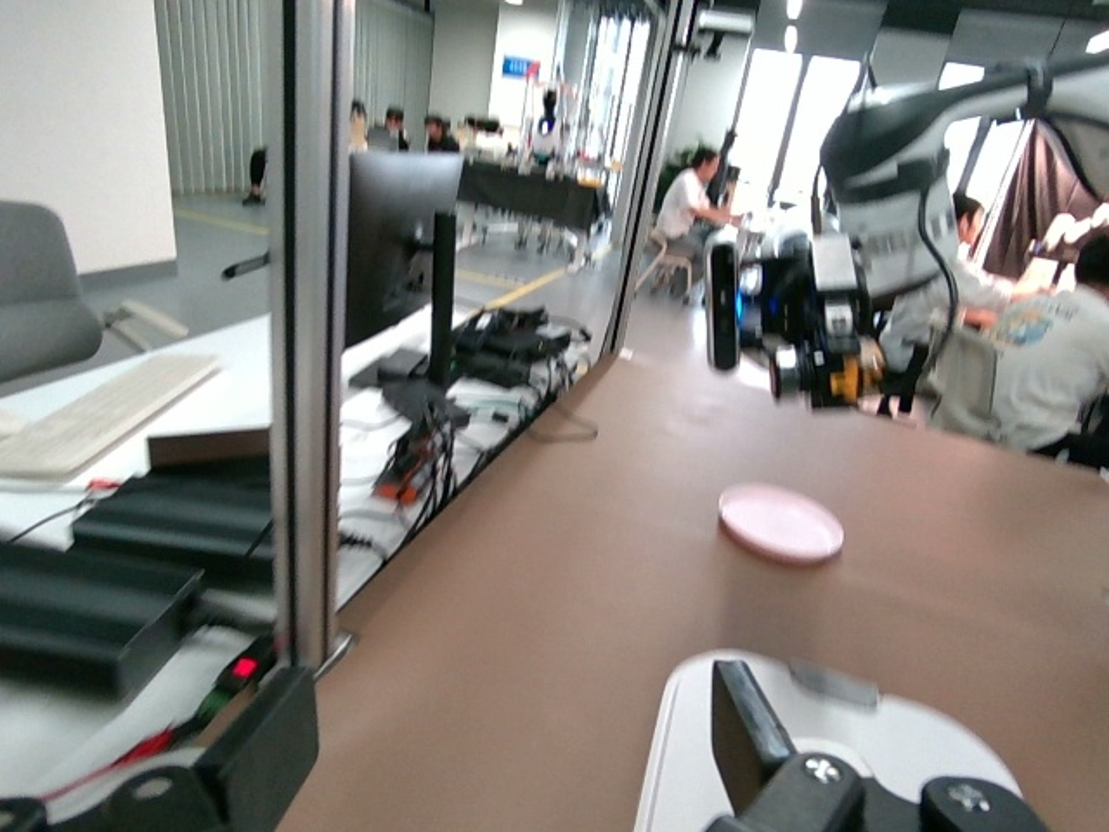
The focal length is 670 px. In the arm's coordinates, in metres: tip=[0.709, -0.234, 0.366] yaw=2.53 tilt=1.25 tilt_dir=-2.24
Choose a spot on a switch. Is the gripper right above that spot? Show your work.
Switch: pixel (836, 368)
Going straight down, the gripper lands: below the picture
Error right in the picture ≈ 0.220 m
Error up in the picture ≈ 0.348 m
Picture right, in the arm's axes = (cos(yaw), sin(yaw)) = (cos(2.53), sin(2.53)) = (-0.819, 0.574)
Picture up, in the arm's axes = (-sin(yaw), cos(yaw)) = (-0.574, -0.819)
Move = error right × picture right + error up × picture up = 0.220 × (-0.819, 0.574) + 0.348 × (-0.574, -0.819) = (-0.380, -0.159) m
Target = tip + move = (0.709, -0.234) + (-0.380, -0.159) = (0.329, -0.393) m
Distance to move = √((-0.380)² + (-0.159)²) = 0.412 m
Lined up (within 0.02 m)? 0.412 ≥ 0.02, so no
